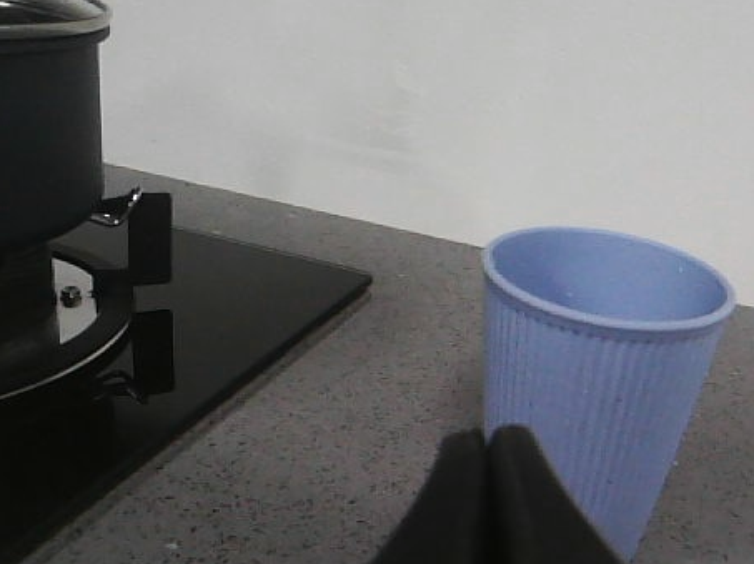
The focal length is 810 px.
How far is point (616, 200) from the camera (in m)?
0.538
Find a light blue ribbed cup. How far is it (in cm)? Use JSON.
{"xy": [606, 320], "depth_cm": 22.7}
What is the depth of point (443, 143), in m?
0.560
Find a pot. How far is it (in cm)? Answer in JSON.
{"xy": [29, 82], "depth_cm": 31.0}
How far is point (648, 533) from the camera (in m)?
0.311
